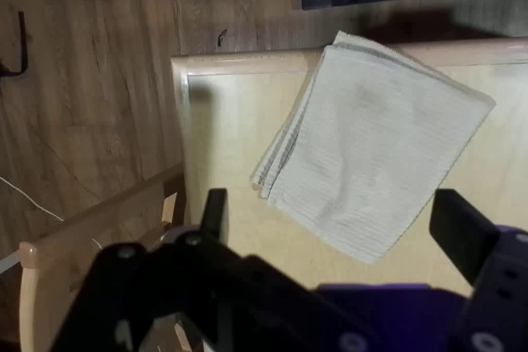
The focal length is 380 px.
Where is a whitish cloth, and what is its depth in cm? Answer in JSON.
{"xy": [379, 128], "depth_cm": 41.2}
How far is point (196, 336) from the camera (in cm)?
86.7
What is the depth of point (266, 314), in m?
0.080
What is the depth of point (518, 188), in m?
0.417
